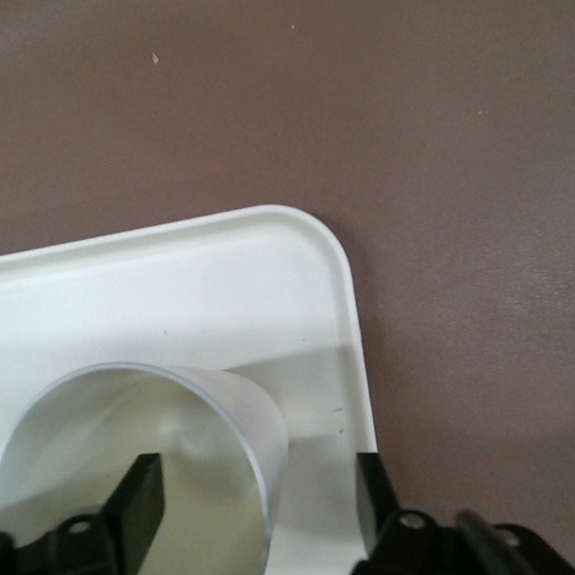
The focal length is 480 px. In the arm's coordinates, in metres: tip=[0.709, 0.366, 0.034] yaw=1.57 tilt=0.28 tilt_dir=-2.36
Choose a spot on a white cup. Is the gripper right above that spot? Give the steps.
White cup: pixel (239, 473)
Spot straight below the gripper: (277, 447)
Gap right in the picture ≈ -0.014 m
Gap up in the picture ≈ -0.009 m
Picture right, in the arm's axes = (cos(yaw), sin(yaw)) = (cos(1.57), sin(1.57)) = (0.001, 1.000)
Picture up, in the arm's axes = (-sin(yaw), cos(yaw)) = (-1.000, 0.001)
Move = gap right · picture right + gap up · picture up = -0.014 · (0.001, 1.000) + (-0.009) · (-1.000, 0.001) = (0.009, -0.014) m
New position = tip + move = (0.709, 0.366) + (0.009, -0.014) = (0.718, 0.352) m
Length of the move = √(0.009² + (-0.014)²) = 0.017 m
Lined up (within 0.02 m)? 0.017 < 0.02, so yes
